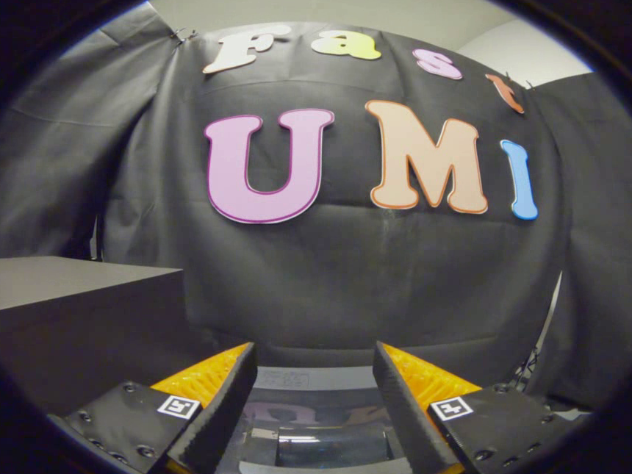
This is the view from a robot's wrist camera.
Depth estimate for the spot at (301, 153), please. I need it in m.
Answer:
Depth: 0.491 m.
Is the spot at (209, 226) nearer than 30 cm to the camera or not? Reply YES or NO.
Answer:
NO
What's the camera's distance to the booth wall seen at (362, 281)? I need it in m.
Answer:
About 0.491 m.
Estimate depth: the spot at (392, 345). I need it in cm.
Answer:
49.0 cm from the camera.
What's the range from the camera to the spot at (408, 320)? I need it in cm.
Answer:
It's about 49.0 cm away.
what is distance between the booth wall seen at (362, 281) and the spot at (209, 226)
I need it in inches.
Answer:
About 14.3 in, straight-line.
